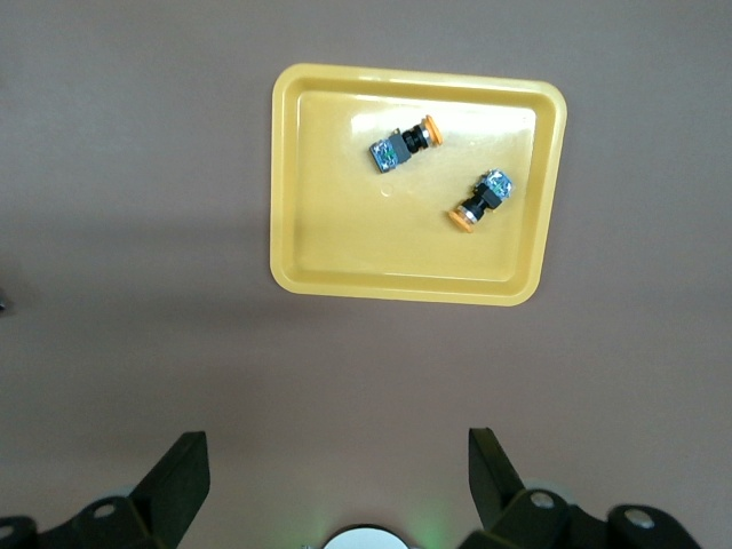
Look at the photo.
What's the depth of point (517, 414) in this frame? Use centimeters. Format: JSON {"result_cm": 62.0}
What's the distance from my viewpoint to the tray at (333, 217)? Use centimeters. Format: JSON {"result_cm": 55.4}
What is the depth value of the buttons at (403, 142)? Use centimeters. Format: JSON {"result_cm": 50.6}
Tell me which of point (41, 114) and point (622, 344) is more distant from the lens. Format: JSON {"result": "point (622, 344)"}
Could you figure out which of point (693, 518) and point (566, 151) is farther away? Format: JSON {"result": "point (693, 518)"}
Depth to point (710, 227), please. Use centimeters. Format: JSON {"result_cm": 55.6}
